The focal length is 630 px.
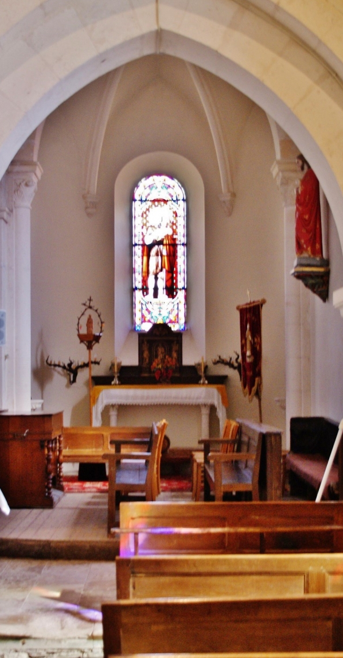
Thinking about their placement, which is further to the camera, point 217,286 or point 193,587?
point 217,286

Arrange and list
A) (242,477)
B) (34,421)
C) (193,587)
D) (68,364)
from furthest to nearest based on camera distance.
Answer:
(68,364), (34,421), (242,477), (193,587)

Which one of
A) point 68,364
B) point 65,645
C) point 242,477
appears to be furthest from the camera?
point 68,364

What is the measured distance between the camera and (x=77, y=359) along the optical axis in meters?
9.96

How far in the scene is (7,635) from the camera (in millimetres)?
3472

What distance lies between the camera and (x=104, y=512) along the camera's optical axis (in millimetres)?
5876

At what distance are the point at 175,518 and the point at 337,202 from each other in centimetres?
205

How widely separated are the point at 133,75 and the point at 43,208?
2.47 meters

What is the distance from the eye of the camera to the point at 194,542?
340cm

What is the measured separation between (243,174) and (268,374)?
321 cm

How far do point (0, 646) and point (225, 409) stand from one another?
615cm

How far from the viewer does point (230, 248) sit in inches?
404

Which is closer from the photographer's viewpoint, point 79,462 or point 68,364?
point 79,462

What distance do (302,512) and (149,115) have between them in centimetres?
842

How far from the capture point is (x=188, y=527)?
325 cm

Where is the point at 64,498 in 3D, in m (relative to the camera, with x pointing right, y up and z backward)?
(-1.12, -1.77, -6.53)

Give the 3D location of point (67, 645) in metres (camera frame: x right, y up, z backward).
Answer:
(-0.57, -1.73, -3.40)

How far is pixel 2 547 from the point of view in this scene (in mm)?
4833

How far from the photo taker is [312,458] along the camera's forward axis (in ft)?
20.5

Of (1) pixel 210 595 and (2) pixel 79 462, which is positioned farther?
(2) pixel 79 462

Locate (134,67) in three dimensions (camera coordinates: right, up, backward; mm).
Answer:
(-568, 4002, -9899)

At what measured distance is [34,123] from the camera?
13.3ft

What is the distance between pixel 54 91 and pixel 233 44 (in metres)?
1.14
